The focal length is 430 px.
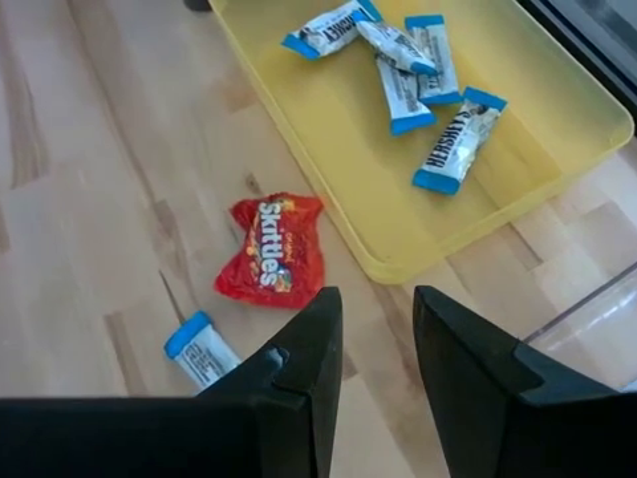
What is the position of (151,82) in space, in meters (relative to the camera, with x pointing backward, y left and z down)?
(-0.367, 0.138, -0.130)

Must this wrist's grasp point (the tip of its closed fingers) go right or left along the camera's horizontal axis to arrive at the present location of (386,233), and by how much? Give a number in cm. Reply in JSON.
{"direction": "right", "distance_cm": 3.0}

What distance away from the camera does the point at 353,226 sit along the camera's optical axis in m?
0.303

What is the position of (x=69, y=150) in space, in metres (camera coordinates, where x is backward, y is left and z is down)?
(-0.345, 0.192, -0.068)

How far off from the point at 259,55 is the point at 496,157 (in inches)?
8.42

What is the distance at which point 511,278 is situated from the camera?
11.04 inches

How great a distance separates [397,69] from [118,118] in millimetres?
224

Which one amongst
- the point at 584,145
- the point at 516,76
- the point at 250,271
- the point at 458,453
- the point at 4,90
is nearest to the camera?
the point at 458,453

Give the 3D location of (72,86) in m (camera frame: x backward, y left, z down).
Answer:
(-0.371, 0.204, -0.127)

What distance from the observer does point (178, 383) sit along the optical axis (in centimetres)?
27.2

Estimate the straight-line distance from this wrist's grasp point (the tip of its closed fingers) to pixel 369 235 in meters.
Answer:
0.193

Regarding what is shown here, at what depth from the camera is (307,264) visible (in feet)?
0.937

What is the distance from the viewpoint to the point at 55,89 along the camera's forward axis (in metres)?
0.371

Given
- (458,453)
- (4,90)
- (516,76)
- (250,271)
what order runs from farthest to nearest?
(4,90) → (516,76) → (250,271) → (458,453)

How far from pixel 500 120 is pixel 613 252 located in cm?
12.6

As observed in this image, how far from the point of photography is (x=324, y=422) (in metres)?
0.074

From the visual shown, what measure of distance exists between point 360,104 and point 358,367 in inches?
7.93

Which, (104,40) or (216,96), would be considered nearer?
(216,96)

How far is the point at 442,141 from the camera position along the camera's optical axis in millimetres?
308

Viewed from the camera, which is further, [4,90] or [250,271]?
[4,90]

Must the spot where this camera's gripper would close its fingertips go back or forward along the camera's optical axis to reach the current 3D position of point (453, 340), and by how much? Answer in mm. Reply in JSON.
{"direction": "back", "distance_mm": 31}

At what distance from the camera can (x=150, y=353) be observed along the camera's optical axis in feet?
0.921

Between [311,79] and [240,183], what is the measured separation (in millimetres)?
110

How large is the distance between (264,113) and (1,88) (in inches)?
8.86

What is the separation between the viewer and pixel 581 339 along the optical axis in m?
0.261

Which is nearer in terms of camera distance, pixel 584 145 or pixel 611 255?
pixel 611 255

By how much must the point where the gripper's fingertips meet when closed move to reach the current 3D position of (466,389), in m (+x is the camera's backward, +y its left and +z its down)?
(0.036, -0.008, 0.008)
